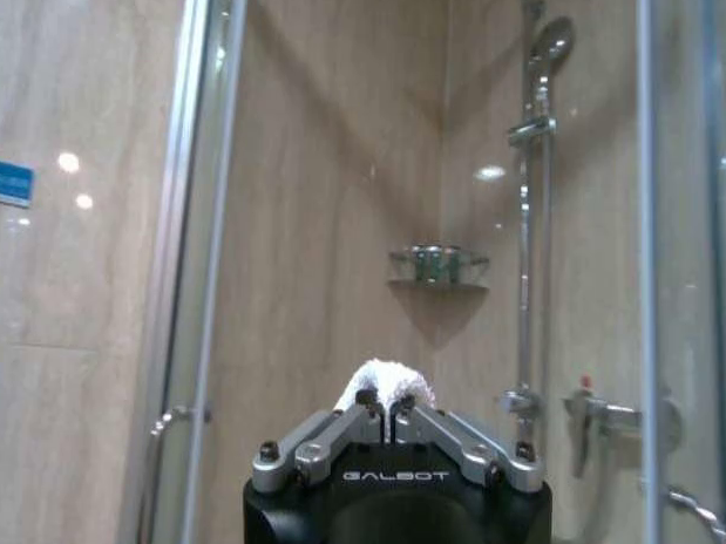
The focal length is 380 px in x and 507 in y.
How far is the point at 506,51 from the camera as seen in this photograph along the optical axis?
117.7 cm

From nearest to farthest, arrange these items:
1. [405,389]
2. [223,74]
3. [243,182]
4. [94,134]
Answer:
1. [405,389]
2. [223,74]
3. [94,134]
4. [243,182]

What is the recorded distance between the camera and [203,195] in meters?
0.541

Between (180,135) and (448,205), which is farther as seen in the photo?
(448,205)

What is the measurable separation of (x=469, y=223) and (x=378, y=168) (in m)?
0.322

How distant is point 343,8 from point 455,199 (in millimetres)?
586

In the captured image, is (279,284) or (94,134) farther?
(279,284)

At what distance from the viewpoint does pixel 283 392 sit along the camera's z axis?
1003mm

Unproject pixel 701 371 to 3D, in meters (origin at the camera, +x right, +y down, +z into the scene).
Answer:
(0.336, 0.074, 0.370)

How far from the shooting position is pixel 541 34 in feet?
3.441

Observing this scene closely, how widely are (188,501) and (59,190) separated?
2.053 feet

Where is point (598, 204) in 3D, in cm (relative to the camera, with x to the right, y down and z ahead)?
(53.0, -11.4, 84.4)

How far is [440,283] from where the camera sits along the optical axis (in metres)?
1.192

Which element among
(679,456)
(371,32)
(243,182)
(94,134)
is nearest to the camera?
(679,456)

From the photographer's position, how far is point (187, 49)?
35.94 inches

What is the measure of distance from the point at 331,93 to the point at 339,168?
0.572 feet

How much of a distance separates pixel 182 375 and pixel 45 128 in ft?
1.939

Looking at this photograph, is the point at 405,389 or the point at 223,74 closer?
the point at 405,389

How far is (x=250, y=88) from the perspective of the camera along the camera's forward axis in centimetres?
101.8

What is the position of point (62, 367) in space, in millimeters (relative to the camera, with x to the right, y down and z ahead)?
(-610, 146, 764)

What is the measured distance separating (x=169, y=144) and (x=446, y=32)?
103.6cm

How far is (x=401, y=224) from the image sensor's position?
4.081 feet

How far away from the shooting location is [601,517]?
2.398 feet
